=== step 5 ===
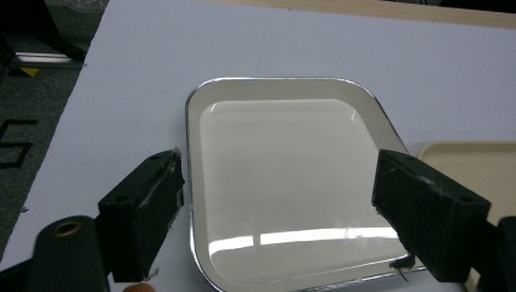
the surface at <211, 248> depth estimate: 14.7 centimetres
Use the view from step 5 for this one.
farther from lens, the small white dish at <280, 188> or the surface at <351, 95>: the surface at <351, 95>
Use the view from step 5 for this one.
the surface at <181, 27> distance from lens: 26.7 centimetres
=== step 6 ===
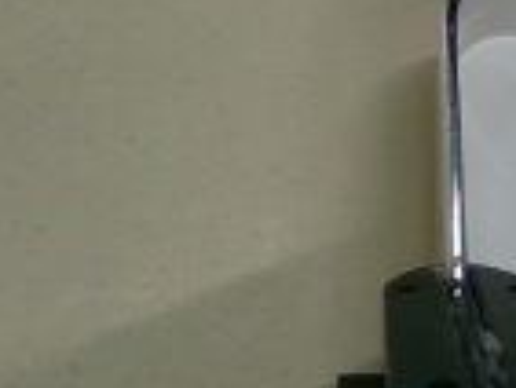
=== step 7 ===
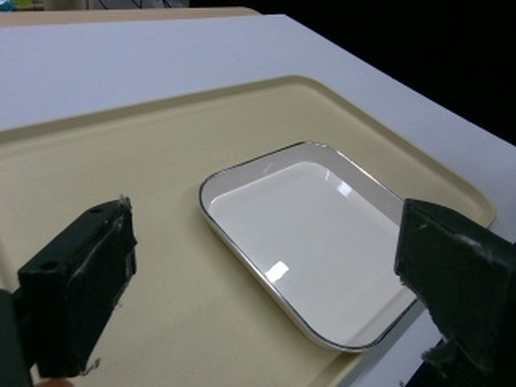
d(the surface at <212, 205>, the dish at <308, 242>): 7.7 centimetres
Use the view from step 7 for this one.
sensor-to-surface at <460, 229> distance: 7.8 centimetres
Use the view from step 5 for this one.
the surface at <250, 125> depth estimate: 20.5 centimetres
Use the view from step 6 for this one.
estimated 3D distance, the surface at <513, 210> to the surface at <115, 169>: 6.5 centimetres
